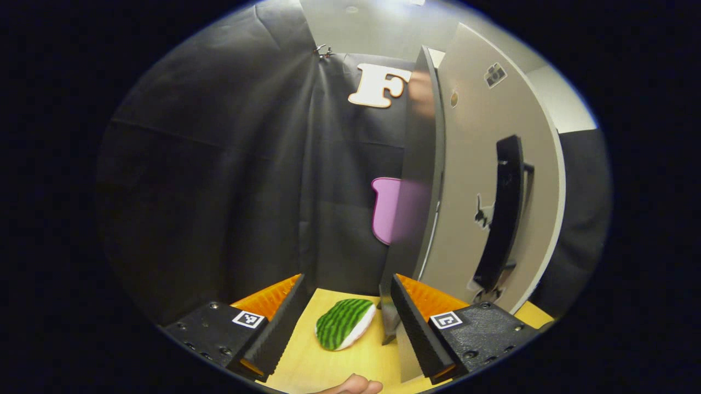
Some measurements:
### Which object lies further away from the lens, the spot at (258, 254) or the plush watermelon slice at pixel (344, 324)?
I'd go with the spot at (258, 254).

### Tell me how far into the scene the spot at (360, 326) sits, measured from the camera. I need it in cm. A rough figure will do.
That's 37 centimeters.

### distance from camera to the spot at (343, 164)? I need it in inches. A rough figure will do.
Its depth is about 26 inches.

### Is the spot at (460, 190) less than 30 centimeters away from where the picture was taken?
yes

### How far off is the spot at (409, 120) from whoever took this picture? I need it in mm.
I'd say 529 millimeters.

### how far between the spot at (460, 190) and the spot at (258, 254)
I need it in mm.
524 millimeters

